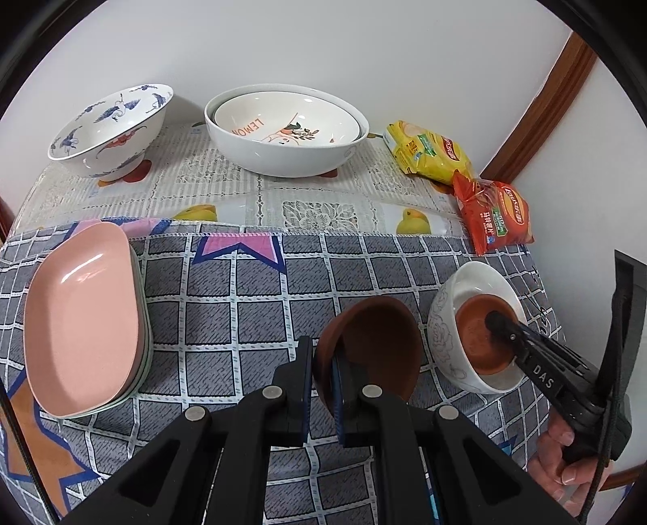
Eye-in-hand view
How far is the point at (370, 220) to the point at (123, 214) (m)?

0.274 metres.

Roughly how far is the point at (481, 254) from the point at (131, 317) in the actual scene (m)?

0.366 metres.

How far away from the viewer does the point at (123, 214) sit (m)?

0.198 metres.

